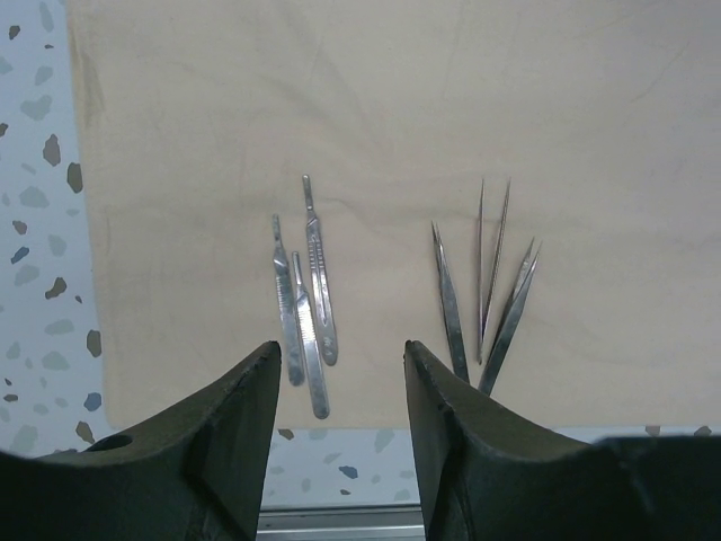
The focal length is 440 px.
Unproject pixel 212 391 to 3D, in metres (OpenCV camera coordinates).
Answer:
(-0.035, 0.027, 0.099)

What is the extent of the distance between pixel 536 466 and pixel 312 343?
284mm

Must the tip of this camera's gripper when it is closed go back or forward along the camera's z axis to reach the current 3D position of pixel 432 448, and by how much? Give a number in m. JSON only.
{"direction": "back", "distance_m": 0.053}

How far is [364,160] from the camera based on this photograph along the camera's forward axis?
0.988 feet

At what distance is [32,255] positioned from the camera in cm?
30.9

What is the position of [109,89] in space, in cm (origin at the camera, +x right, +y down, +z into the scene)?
(-17.4, -12.4, 29.3)

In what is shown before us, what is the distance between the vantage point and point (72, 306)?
12.37 inches

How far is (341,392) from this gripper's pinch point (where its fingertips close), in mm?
188

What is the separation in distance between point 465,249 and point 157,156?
0.223 metres

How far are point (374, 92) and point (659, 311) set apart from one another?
258mm

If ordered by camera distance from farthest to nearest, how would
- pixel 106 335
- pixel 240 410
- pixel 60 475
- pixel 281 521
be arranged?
pixel 281 521 > pixel 106 335 > pixel 240 410 > pixel 60 475

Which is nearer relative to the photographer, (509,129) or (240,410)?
(240,410)

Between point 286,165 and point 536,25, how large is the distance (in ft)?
0.630

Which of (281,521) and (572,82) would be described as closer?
(572,82)

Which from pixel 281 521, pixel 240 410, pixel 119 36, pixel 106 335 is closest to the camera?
pixel 240 410

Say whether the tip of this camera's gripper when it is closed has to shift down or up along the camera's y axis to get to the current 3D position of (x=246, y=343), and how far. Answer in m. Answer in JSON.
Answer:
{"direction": "down", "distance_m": 0.026}

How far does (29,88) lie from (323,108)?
19.9 centimetres

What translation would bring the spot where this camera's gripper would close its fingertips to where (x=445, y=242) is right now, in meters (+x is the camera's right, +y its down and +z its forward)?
(0.063, -0.046, 0.161)

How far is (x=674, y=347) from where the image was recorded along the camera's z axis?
0.323m

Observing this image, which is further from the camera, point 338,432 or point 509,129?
point 338,432

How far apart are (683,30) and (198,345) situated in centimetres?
39.9

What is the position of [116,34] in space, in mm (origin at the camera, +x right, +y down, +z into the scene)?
(-167, -159, 288)

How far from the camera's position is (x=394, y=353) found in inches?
12.64

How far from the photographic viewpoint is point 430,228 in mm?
308

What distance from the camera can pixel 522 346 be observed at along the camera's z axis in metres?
0.321

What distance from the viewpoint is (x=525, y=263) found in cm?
31.2

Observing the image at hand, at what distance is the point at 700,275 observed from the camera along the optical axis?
1.034 ft
